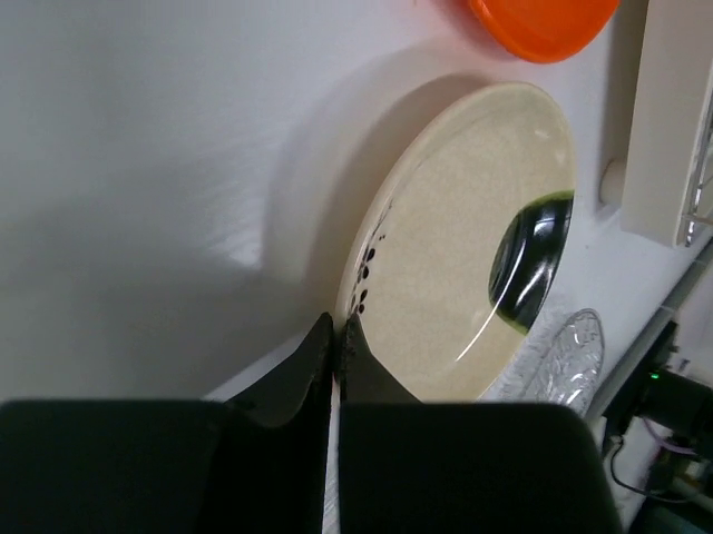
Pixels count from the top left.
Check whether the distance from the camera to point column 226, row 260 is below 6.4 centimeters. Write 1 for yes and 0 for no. 0
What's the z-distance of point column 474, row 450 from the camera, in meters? Roughly 0.032 meters.
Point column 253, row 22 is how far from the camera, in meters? Roughly 0.110 meters.
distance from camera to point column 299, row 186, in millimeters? Roughly 133 millimeters.
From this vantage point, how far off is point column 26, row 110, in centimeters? Roughly 8.6 centimeters.
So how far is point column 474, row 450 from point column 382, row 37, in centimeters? Roughly 13.6 centimeters.
